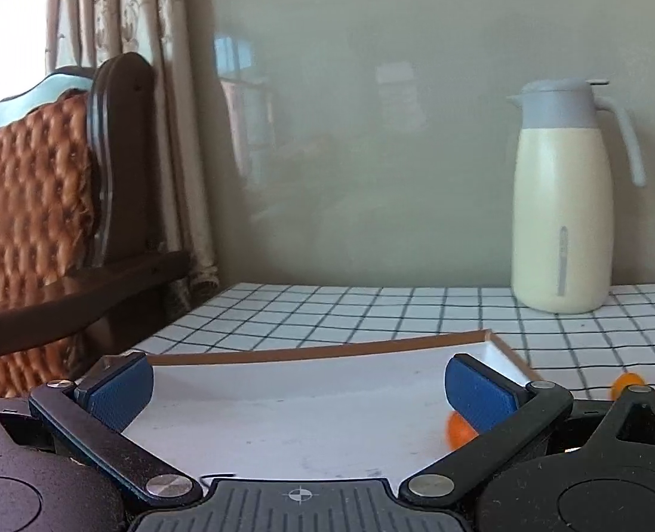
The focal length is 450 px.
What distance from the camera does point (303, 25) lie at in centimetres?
62.2

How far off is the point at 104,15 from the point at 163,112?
0.233 m

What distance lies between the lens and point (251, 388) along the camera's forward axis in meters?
0.351

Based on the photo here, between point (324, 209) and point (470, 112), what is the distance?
0.868 feet

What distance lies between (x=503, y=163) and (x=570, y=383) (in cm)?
35.1

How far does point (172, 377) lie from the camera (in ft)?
1.138

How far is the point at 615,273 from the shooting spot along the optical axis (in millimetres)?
557

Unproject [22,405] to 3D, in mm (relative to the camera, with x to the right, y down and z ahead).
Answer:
(-69, 33, 81)

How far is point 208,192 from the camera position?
0.740 metres

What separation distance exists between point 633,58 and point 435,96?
1.033 ft

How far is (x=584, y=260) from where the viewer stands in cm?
44.7

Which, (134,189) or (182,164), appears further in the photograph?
(182,164)

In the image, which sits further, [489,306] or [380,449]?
[489,306]

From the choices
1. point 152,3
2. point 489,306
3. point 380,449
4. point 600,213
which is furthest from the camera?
point 152,3

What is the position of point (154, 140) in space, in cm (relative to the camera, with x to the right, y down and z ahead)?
(-28.0, -20.5, 67.0)

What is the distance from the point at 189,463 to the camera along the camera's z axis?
274 mm

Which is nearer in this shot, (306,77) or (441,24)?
(441,24)

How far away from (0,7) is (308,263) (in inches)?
51.04

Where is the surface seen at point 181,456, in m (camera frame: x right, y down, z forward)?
(-0.101, 0.135, 0.283)

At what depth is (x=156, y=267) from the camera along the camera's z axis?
619mm

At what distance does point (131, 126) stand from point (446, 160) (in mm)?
477

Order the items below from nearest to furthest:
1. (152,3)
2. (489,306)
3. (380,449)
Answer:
(380,449) → (489,306) → (152,3)

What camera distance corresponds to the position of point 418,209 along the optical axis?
637 mm
